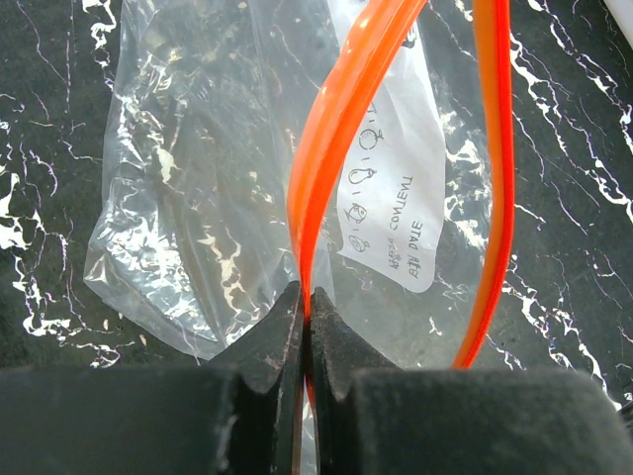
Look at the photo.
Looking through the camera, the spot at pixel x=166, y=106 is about 33.8 cm away.
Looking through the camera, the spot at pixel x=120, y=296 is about 30.6 cm away.
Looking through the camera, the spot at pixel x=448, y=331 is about 33.1 cm away.
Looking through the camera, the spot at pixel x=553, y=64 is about 39.1 cm away.
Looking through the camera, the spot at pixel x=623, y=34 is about 39.5 cm away.
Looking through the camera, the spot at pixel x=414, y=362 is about 32.3 cm away.
